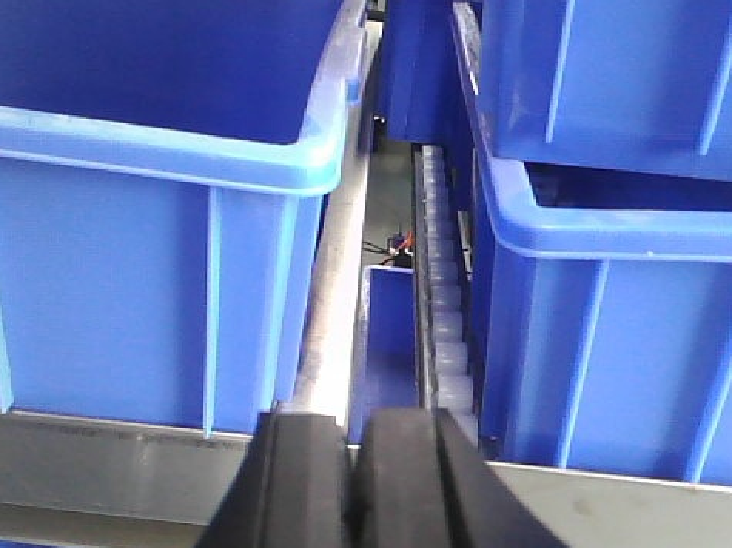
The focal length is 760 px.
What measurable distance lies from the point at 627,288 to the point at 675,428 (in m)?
0.090

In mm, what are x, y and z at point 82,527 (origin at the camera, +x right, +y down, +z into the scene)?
(-151, 135, 408)

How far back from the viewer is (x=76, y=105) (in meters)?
0.634

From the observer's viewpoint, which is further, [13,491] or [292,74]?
[292,74]

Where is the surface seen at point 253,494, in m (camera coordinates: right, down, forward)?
(-0.014, 0.027, 0.093)

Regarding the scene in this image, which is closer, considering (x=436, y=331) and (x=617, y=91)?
(x=617, y=91)

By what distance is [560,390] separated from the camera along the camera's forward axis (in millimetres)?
374

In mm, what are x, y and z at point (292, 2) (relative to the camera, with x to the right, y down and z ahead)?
(-57, -210, 584)

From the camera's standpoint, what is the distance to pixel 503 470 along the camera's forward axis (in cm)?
39.8

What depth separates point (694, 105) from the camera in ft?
1.123

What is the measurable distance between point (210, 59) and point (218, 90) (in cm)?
2.5

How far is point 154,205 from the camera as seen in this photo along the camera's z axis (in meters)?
0.305

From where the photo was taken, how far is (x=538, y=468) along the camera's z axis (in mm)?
396

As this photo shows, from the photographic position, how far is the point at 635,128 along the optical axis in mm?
357

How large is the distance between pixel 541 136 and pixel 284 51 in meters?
0.299

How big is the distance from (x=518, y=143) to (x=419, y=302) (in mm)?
238

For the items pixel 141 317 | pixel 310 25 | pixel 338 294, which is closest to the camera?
pixel 141 317

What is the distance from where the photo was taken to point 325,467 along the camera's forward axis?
0.098 m

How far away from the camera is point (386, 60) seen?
2.741 feet

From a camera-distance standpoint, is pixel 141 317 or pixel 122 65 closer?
pixel 141 317

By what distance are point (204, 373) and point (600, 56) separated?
0.756 ft

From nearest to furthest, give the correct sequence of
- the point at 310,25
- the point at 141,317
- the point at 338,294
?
the point at 141,317 → the point at 338,294 → the point at 310,25

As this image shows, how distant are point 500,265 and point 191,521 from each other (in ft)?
0.676
